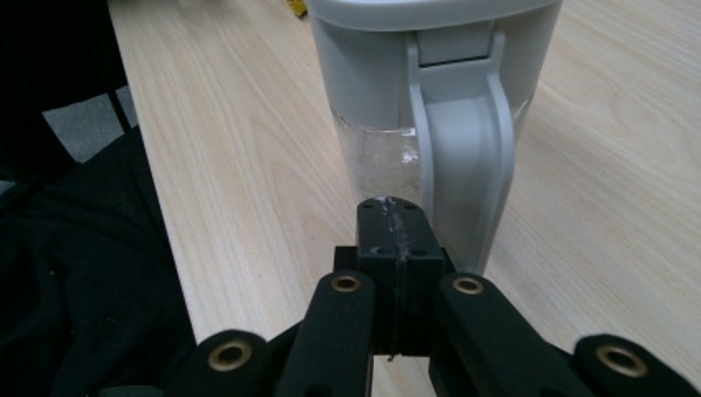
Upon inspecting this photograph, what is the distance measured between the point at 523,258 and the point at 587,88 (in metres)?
0.12

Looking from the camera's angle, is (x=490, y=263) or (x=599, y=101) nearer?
(x=490, y=263)

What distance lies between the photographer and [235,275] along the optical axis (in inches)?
6.84

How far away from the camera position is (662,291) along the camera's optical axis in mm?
142

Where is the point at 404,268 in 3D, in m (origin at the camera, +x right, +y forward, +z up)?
(0.012, 0.078, -0.015)

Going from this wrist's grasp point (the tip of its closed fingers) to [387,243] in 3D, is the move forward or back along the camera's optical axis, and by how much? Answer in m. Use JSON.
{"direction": "back", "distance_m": 0.028}

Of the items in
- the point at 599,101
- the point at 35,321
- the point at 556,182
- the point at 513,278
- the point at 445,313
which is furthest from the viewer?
the point at 35,321

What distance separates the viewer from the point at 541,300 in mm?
147

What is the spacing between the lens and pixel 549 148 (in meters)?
0.19

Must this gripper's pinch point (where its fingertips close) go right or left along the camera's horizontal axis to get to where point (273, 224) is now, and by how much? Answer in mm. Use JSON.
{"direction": "left", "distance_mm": 48}

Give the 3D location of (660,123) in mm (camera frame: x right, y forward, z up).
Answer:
(162, 185, 40)

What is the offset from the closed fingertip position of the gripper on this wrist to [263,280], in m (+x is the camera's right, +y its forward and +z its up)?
(-0.050, 0.058, -0.030)

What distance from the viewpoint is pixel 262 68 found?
0.26 meters

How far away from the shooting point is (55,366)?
219 mm

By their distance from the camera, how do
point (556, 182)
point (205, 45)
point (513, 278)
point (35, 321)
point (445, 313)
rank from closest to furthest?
1. point (445, 313)
2. point (513, 278)
3. point (556, 182)
4. point (35, 321)
5. point (205, 45)

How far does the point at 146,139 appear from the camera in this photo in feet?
0.78

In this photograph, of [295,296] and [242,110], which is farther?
[242,110]

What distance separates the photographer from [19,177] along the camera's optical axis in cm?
40.9

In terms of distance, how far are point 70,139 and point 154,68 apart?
1.38m

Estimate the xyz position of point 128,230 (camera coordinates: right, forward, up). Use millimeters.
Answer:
(-185, 298, -26)

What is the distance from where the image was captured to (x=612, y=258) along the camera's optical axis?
152 mm

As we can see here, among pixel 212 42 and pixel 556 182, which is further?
pixel 212 42

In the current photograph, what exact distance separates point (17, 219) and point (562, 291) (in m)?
0.39

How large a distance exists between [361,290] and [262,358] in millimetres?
22

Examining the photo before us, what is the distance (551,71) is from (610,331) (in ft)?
0.50

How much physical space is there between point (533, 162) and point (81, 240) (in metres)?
0.33

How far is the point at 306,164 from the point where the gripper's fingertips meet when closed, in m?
0.10
